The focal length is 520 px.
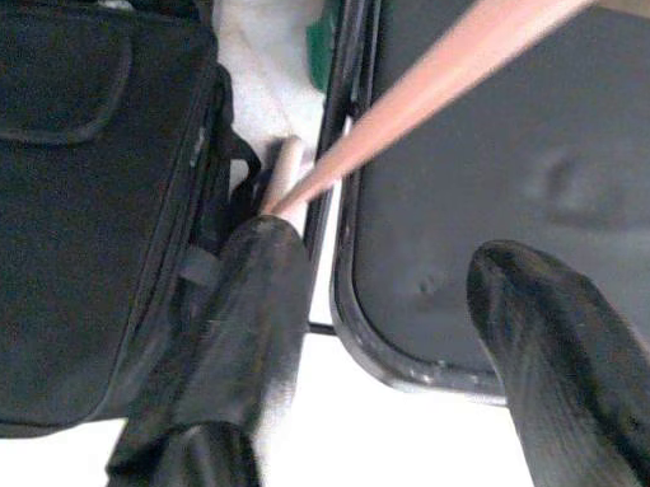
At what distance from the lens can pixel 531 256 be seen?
0.277ft

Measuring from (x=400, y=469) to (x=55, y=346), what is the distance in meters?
0.44

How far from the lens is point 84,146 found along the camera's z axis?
1.722ft

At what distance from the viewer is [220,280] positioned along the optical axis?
7.8cm

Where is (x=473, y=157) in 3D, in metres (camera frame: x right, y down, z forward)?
(0.104, -0.061, 0.357)

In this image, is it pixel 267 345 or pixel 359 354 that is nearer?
pixel 267 345

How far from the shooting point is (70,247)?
0.48 metres

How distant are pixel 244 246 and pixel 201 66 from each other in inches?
21.63

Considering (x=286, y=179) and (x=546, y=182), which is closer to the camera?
(x=546, y=182)

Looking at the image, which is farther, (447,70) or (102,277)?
(102,277)

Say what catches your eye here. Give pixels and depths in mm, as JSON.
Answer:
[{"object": "shaft", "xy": [456, 60], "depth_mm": 154}]

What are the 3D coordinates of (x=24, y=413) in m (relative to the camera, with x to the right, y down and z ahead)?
(-0.238, 0.136, 0.428)

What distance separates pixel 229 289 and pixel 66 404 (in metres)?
0.43

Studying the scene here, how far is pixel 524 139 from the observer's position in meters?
0.37

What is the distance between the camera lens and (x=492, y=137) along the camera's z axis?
366 millimetres

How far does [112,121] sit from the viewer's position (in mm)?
540

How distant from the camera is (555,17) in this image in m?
0.12

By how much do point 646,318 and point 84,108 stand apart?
0.54m
